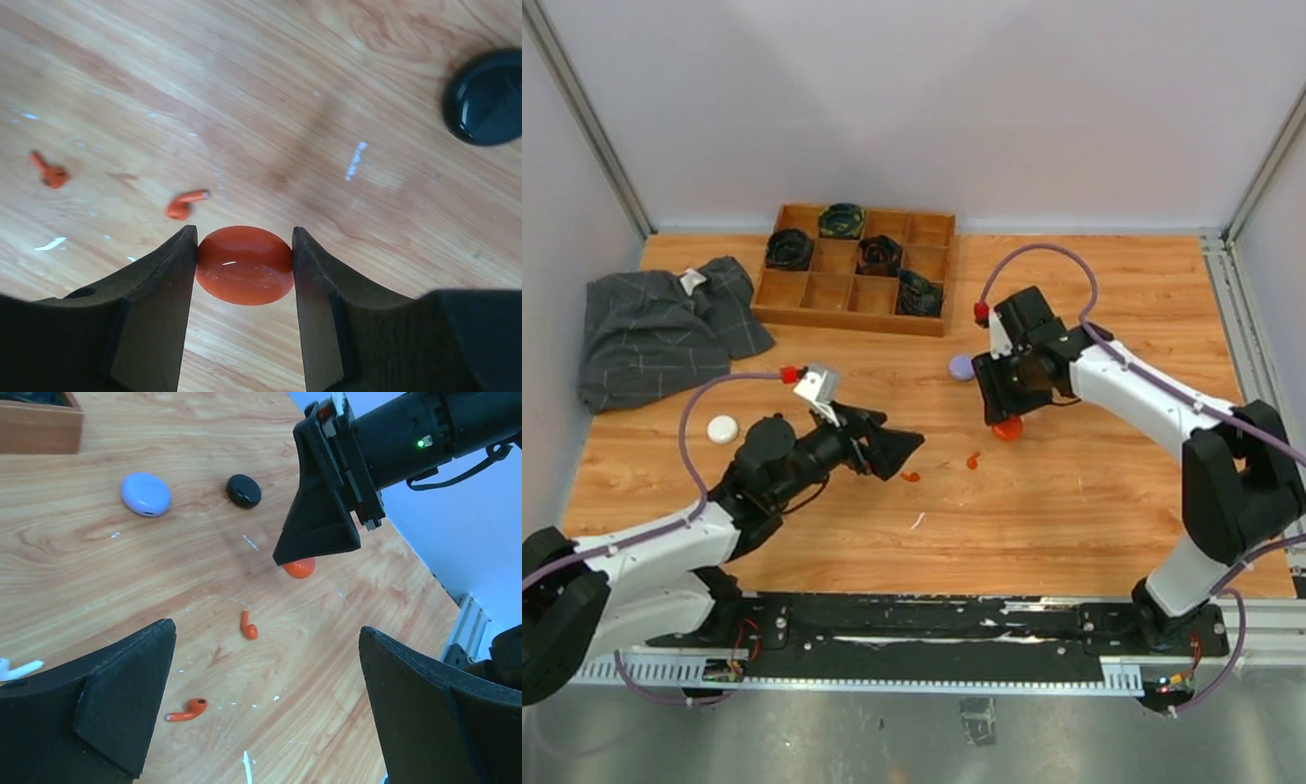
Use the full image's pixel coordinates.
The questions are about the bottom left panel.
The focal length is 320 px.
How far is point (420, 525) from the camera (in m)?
0.708
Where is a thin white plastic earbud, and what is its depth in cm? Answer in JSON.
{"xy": [18, 669], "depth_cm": 20.8}
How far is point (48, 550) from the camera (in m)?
0.260
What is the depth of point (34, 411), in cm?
26.2
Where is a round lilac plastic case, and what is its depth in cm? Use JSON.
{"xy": [147, 494], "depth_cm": 31.8}
